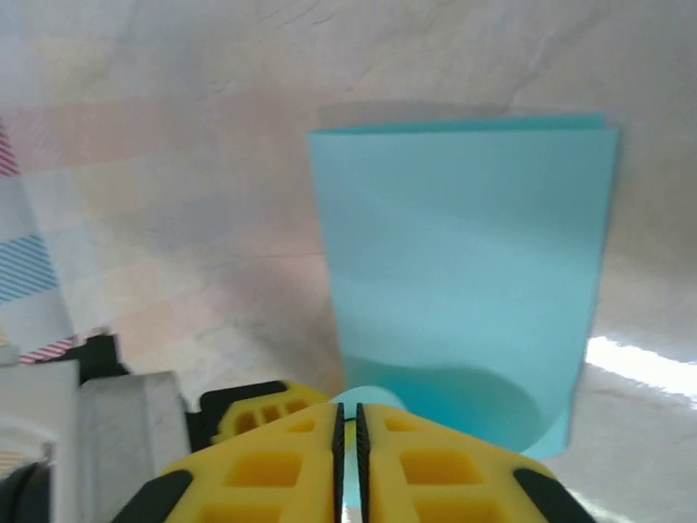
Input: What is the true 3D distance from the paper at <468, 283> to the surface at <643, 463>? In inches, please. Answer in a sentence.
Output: The estimated distance from the surface at <643, 463> to the paper at <468, 283> is 2.7 inches.
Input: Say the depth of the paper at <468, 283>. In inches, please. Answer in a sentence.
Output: The paper at <468, 283> has a depth from the camera of 5.4 inches.
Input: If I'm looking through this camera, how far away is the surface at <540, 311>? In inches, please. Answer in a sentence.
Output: The distance from the camera to the surface at <540, 311> is 4.9 inches.
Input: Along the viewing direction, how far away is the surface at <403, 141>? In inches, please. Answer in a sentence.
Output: From where the picture was taken, the surface at <403, 141> is about 5.4 inches away.
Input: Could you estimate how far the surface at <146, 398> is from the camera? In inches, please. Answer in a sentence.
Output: The camera sees the surface at <146, 398> at a depth of 4.4 inches.
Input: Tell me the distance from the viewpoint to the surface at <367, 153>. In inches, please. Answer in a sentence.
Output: Measured from the camera, the surface at <367, 153> is 5.8 inches away.
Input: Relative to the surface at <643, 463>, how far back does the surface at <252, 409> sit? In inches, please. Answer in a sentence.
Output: From the viewpoint, the surface at <252, 409> is farther than the surface at <643, 463> by approximately 2.4 inches.
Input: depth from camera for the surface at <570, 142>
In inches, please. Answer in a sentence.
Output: Seen from the camera, the surface at <570, 142> lies at a depth of 4.1 inches.
